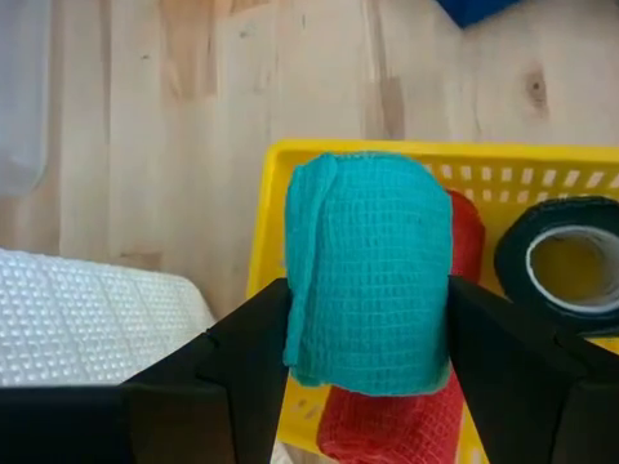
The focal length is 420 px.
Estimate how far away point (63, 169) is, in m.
0.299
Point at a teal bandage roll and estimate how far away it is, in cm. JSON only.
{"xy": [369, 245], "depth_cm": 10.4}
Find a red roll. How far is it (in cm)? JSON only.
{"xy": [378, 429], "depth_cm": 11.7}
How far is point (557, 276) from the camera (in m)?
0.152
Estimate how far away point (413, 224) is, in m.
0.106
